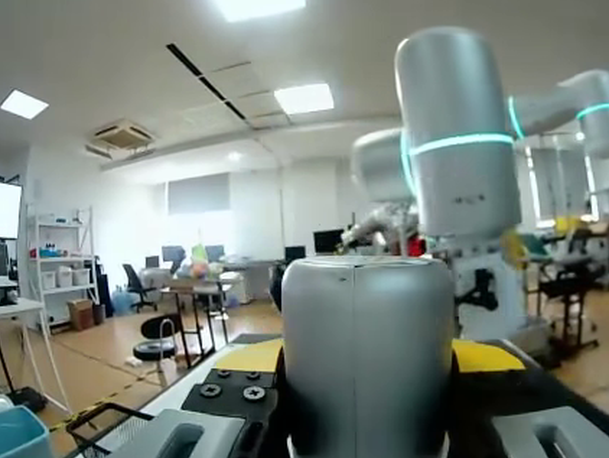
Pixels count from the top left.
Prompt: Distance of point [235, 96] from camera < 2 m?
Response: No.

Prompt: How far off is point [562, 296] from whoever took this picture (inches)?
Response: 64.8 in.

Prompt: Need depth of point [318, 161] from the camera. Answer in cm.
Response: 489.8 cm.

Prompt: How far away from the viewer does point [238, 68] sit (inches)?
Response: 101.0 in.

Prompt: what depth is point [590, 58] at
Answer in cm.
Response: 172.6 cm.

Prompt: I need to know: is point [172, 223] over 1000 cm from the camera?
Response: No.

